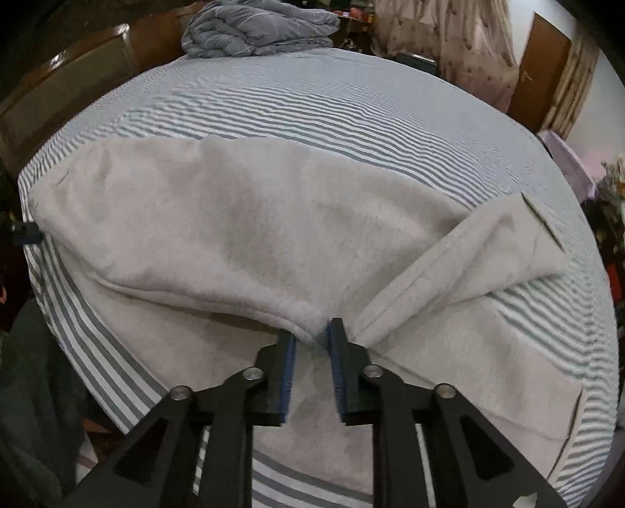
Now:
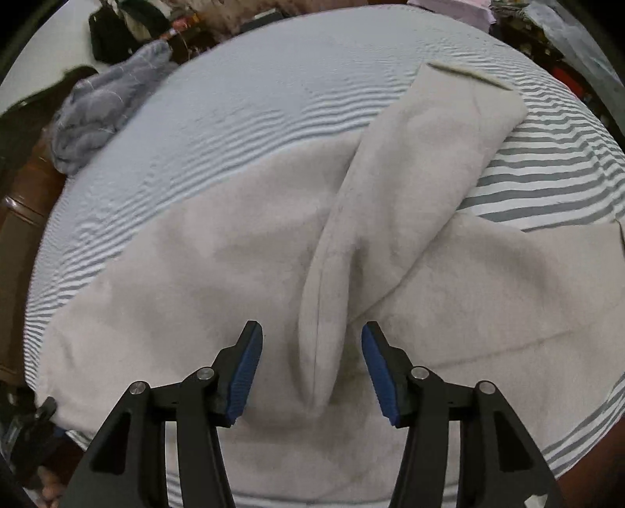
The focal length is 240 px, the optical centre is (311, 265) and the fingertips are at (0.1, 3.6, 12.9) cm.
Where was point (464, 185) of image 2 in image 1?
[497, 284]
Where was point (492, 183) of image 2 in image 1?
[513, 296]
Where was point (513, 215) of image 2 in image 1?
[516, 325]
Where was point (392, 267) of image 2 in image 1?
[436, 303]
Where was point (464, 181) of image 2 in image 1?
[499, 282]
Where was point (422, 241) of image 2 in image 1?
[456, 299]
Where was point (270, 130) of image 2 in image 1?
[392, 154]
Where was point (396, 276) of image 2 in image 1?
[430, 308]
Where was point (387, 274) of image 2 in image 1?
[431, 305]
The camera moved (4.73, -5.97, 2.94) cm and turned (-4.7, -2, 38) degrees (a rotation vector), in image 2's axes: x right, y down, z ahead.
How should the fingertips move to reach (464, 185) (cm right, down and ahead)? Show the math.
In image 1: (497, 284)
Lens distortion: too large to triangulate
Estimated depth ~ 16.2 cm
Right of the camera ~ 12.8 cm
Down from the camera ~ -6.7 cm
Offset = (right, down, depth) - fingertips = (12.8, -6.7, 16.2) - (0.1, 3.6, 12.9) = (12.7, -10.3, 3.3) cm
Would closing now pinch that exact spot? no
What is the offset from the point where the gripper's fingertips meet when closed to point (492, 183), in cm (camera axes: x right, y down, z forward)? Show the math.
In image 1: (513, 296)
Lens distortion: too large to triangulate
Estimated depth ~ 17.2 cm
Right of the camera ~ 17.5 cm
Down from the camera ~ -7.9 cm
Offset = (right, down, depth) - fingertips = (17.5, -7.9, 17.2) - (0.1, 3.6, 12.9) = (17.4, -11.5, 4.3) cm
Would closing now pinch that exact spot? no
